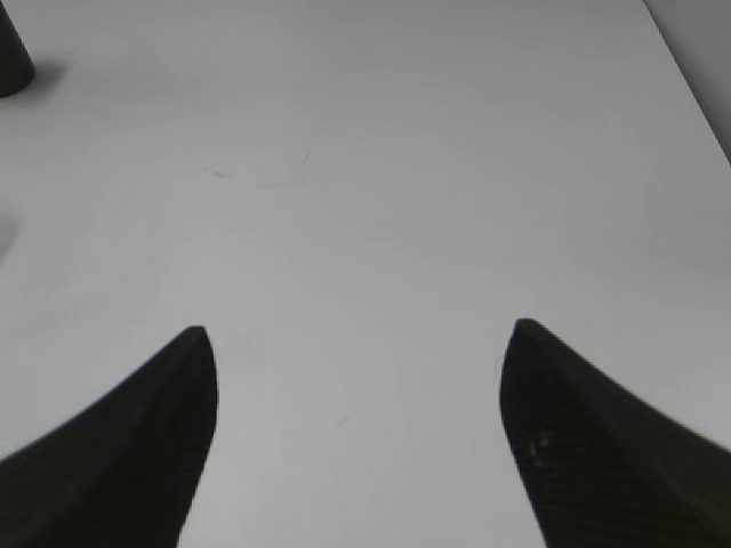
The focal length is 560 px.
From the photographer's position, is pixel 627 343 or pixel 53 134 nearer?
pixel 627 343

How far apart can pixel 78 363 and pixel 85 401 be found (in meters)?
0.027

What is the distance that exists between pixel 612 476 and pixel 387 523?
23.3cm

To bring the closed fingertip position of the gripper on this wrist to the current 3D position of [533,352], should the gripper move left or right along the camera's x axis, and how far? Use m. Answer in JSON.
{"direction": "right", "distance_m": 0.032}

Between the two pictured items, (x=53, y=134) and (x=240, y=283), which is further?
(x=53, y=134)

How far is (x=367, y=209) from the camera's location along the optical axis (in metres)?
0.421

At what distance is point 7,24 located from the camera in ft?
1.633

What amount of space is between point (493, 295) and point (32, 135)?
0.406 metres

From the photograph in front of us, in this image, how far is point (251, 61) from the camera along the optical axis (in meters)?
0.548

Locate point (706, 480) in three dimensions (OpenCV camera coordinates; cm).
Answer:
(4.0, 2.7, 6.6)

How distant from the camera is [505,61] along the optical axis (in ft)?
1.769

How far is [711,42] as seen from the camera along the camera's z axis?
507mm

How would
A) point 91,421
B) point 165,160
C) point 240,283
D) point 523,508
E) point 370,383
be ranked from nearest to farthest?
point 91,421 → point 523,508 → point 370,383 → point 240,283 → point 165,160

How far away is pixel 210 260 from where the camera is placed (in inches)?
15.49

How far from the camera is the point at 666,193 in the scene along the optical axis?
42.7 centimetres

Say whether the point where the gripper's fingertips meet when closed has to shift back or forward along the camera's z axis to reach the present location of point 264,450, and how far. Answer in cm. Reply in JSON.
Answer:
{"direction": "forward", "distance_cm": 18.7}

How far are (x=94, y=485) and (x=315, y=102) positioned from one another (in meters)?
0.469

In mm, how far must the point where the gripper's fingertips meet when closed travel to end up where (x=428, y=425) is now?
211

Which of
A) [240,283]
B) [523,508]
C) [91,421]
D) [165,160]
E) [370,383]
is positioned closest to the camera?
[91,421]

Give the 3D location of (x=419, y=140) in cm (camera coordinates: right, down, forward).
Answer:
(4.3, -9.4, 46.9)

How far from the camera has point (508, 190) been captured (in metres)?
0.432

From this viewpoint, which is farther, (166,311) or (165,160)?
(165,160)

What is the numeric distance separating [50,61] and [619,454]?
24.59 inches

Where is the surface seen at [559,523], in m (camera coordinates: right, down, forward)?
(0.033, 0.046, 0.097)

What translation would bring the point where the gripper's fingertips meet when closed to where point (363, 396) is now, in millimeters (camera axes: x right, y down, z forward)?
(-1, 58, 206)

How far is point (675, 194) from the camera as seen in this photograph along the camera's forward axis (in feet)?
1.396

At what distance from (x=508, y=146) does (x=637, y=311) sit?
0.170m
